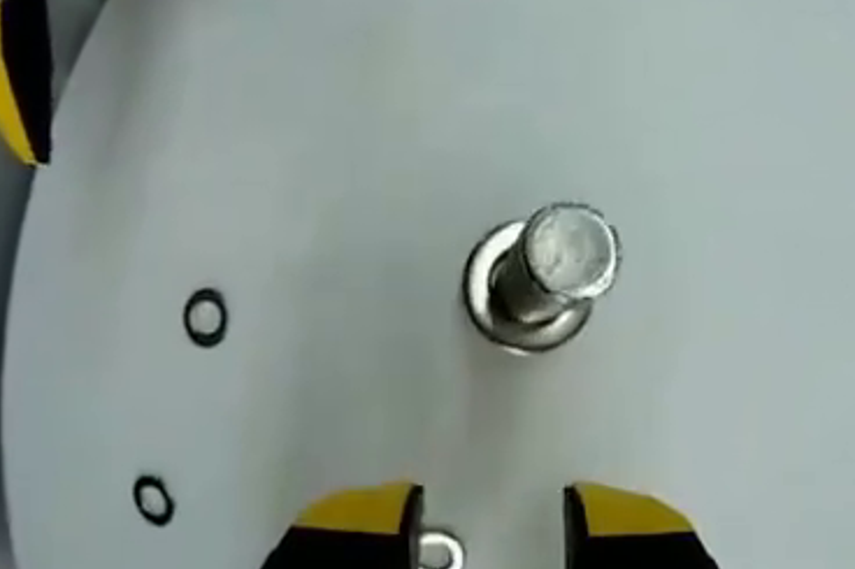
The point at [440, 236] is 0 millimeters above the table.
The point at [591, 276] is 67 millimeters above the table.
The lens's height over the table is 147 millimeters.
